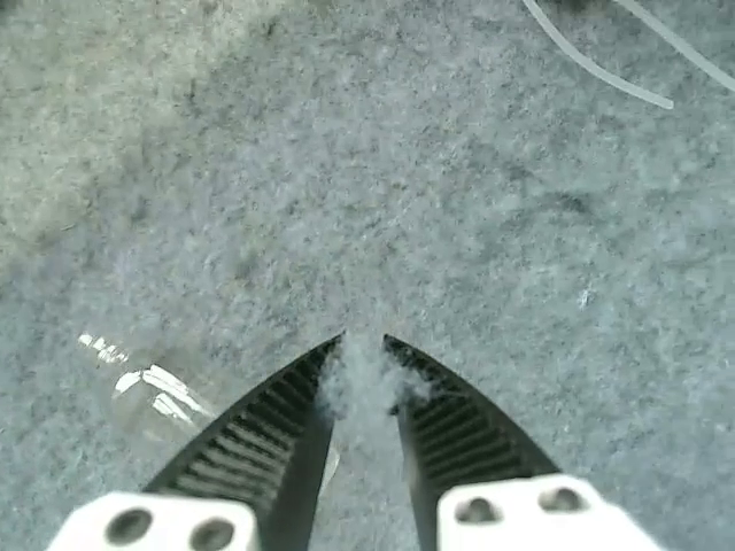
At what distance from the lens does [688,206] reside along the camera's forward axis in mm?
199

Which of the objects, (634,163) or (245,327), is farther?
(245,327)

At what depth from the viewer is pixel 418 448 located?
0.319ft

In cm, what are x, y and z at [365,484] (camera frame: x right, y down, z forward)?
(-0.1, 8.9, 22.0)

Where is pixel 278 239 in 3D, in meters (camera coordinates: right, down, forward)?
(-0.038, -0.015, 0.219)

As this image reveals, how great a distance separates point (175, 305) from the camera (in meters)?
0.226

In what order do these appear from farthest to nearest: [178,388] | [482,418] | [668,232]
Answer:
1. [178,388]
2. [668,232]
3. [482,418]

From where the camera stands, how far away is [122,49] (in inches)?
8.80

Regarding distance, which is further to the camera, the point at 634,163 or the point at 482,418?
the point at 634,163

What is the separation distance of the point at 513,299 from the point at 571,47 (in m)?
0.100

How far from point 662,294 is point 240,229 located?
17.1 centimetres

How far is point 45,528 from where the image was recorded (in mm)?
239

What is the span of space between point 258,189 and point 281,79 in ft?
0.152

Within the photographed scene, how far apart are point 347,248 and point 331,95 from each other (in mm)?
63

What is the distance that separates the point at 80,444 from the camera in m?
0.234

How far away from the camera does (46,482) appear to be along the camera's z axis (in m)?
0.238

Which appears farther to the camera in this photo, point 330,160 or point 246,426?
point 330,160

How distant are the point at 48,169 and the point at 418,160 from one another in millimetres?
163

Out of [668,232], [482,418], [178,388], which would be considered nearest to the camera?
[482,418]

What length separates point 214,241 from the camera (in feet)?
0.729

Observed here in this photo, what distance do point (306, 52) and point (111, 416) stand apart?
179 mm

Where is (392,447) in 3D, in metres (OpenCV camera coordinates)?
(0.010, 0.072, 0.217)

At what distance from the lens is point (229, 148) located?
22.0 centimetres
